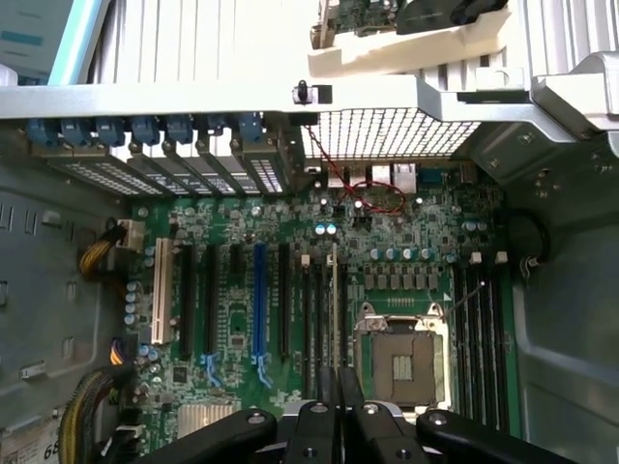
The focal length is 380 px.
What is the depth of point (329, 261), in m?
0.304
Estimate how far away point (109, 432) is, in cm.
30.0
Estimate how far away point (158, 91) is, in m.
0.185
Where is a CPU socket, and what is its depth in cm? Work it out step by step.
Position in the image: (402, 363)
Opposite edges: (355, 363), (447, 360)
Span in pixels = sqrt((447 - 355)^2 + (363 - 360)^2) = 92 px
True span ≈ 7.5 cm
Distance = focal length * true span / span in pixels = 380 * 7.5 / 92 = 31.0 cm
